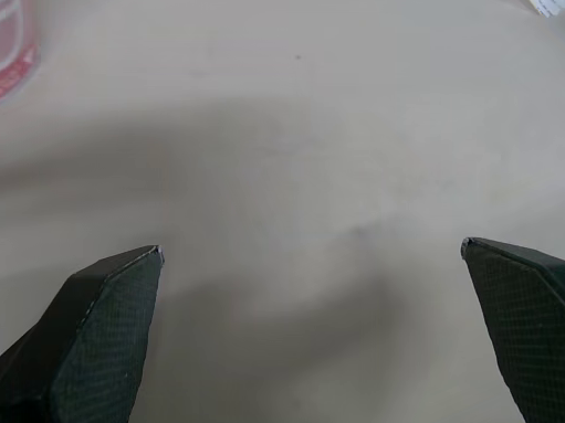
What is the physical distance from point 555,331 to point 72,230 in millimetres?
108

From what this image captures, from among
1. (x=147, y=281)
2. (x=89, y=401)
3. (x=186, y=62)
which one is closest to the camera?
(x=89, y=401)

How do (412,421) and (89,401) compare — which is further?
(412,421)

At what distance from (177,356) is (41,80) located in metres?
0.099

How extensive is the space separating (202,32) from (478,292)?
5.70 inches

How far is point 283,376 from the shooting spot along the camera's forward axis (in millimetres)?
108

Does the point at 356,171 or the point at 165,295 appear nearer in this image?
the point at 165,295

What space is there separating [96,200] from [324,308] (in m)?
0.070

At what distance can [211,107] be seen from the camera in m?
0.154

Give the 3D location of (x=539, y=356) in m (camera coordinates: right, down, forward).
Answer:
(0.043, 0.024, 0.071)

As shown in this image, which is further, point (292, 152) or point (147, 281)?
point (292, 152)

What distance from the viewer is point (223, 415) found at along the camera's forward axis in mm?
97

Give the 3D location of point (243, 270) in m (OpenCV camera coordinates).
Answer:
(-0.011, 0.016, 0.122)

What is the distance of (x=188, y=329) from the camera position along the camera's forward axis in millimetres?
105

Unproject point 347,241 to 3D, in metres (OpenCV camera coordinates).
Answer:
(0.021, 0.010, 0.140)

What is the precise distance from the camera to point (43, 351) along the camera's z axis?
0.060m

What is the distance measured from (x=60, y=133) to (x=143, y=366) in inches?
3.03

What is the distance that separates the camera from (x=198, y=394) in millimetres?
97

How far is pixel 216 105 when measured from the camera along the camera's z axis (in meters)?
0.156

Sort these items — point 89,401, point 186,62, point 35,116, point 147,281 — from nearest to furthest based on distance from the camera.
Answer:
1. point 89,401
2. point 147,281
3. point 35,116
4. point 186,62

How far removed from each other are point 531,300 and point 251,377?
0.212 ft

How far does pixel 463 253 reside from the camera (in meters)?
0.103

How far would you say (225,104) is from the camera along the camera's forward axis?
158 millimetres
